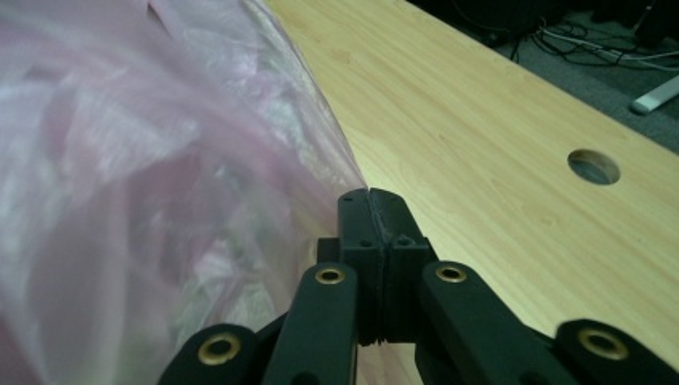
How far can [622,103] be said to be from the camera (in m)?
1.405

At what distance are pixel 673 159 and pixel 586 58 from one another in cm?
158.8

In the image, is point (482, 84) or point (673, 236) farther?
point (482, 84)

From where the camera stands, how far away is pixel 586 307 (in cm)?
26.9

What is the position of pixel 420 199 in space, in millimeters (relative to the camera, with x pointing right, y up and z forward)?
(79, -6, 334)

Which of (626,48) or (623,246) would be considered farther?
(626,48)

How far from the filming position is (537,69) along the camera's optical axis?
5.094ft

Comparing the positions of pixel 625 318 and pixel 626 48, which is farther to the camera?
pixel 626 48

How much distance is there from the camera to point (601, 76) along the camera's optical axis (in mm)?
1513

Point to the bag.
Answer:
(146, 178)

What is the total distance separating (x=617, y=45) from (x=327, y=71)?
1876 mm

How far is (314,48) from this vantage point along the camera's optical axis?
0.493 m

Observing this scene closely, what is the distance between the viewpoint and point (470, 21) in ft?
5.235

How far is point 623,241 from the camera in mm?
304

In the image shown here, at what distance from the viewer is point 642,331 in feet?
0.847

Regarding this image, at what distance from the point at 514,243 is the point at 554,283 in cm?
4.3

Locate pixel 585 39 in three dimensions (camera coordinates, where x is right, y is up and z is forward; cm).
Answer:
(121.3, 75.6, 169.1)

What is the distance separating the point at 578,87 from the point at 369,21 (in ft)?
4.478
